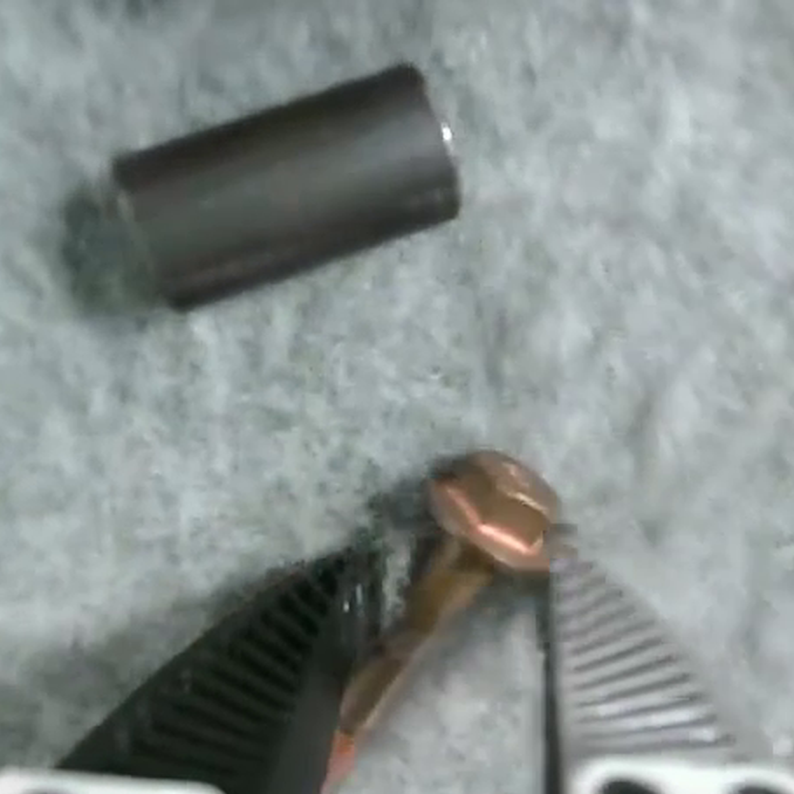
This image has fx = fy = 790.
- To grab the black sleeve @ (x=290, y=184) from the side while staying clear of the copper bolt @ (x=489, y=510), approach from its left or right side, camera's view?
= left
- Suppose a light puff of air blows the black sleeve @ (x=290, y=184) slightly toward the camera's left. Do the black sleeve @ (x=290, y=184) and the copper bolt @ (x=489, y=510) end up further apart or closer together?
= further apart
